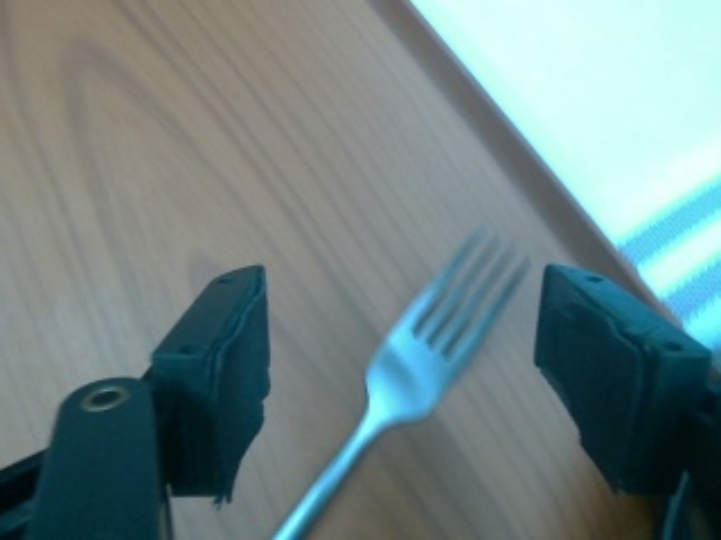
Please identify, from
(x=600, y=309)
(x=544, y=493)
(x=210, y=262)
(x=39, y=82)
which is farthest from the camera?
(x=39, y=82)

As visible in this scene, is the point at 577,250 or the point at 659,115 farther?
the point at 659,115

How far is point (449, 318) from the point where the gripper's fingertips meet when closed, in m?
0.06

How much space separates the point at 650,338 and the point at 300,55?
0.555 ft

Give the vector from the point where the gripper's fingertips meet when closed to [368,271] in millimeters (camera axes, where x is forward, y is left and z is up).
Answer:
(55, 6, 6)

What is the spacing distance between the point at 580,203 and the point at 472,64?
7.5 cm

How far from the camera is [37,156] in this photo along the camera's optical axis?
0.18 metres

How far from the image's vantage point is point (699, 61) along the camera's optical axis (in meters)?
0.20

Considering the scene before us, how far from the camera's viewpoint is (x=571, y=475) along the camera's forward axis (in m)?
0.15

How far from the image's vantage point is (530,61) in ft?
0.65

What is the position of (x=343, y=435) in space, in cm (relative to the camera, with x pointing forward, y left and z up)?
(15.1, 0.5, -5.1)

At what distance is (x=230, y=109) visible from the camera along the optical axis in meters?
0.19

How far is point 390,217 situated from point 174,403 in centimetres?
11.7

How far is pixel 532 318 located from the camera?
0.16 meters

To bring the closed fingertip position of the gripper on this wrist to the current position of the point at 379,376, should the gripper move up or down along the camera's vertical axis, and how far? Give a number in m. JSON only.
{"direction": "down", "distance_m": 0.028}

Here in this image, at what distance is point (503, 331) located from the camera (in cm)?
16.1

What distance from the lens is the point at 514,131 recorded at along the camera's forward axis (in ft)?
0.57

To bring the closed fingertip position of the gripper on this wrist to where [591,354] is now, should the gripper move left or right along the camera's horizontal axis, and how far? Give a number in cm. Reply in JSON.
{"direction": "right", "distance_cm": 3.0}

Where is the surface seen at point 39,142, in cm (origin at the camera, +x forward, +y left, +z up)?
(18.0, 11.9, 4.7)

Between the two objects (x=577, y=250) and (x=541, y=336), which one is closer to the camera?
(x=541, y=336)

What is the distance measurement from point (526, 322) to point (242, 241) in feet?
0.33

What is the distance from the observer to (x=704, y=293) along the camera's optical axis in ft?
0.55

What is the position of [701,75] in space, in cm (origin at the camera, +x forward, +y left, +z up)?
(19.9, -13.9, 8.0)

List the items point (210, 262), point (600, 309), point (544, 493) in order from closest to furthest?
point (600, 309), point (544, 493), point (210, 262)

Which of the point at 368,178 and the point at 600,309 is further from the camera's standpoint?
the point at 368,178

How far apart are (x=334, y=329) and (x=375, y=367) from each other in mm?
18

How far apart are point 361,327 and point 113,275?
8.5cm
